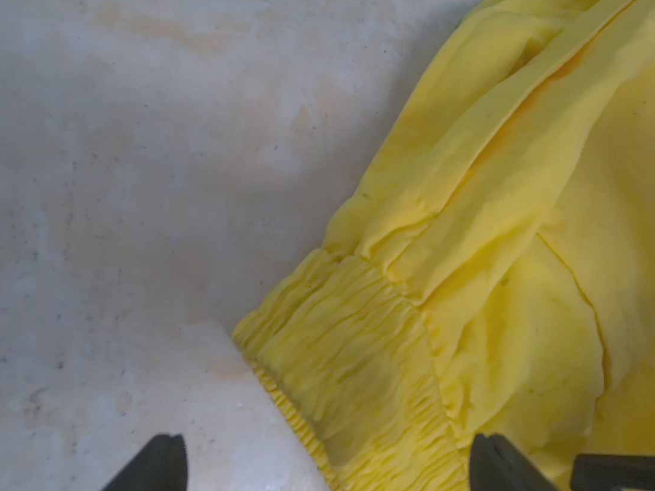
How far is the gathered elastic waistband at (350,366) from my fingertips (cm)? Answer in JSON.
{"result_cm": 4.6}

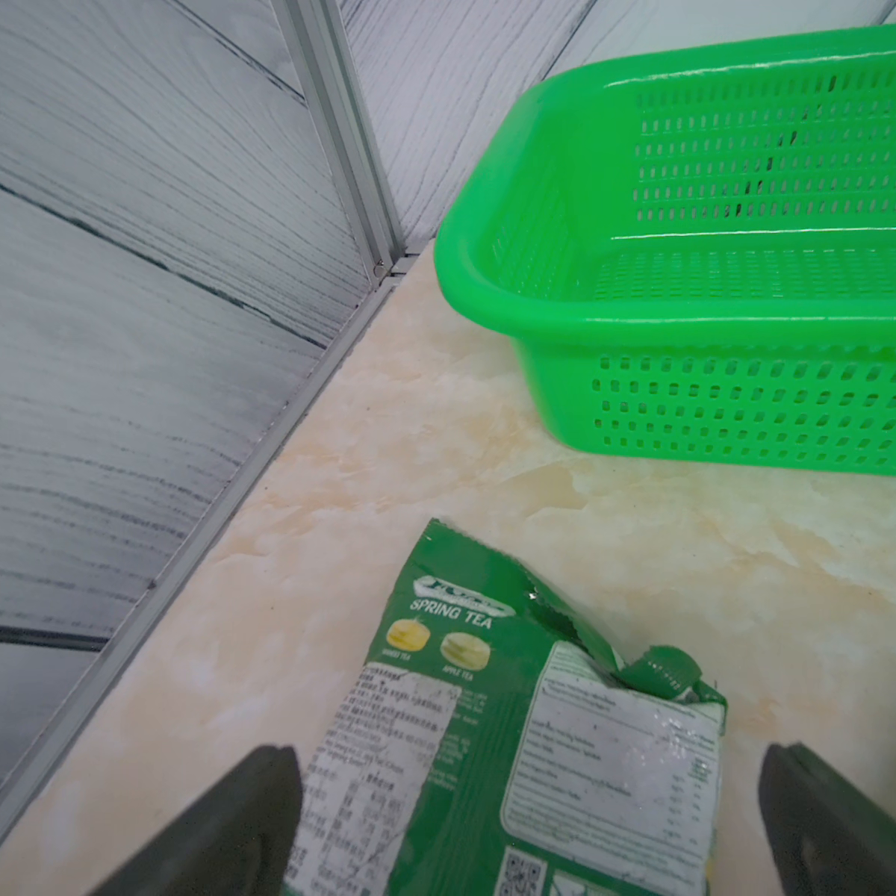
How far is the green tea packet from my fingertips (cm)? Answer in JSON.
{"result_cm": 6.3}

